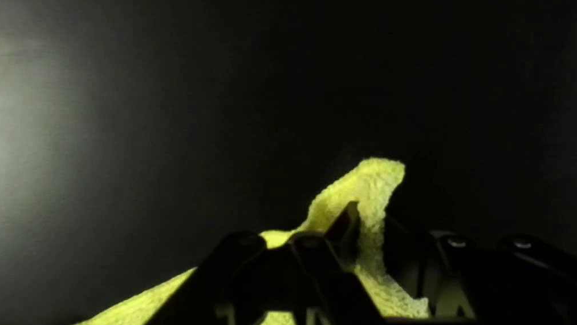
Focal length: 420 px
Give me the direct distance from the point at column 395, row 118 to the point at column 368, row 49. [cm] About 3.1 cm apart.
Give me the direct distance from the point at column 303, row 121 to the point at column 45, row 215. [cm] About 12.2 cm apart.
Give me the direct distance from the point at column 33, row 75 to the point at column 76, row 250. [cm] About 7.8 cm apart.
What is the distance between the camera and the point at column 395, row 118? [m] About 0.177 m.
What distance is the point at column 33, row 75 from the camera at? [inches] 6.9 in.
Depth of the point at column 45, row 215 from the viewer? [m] It's roughly 0.187 m from the lens.
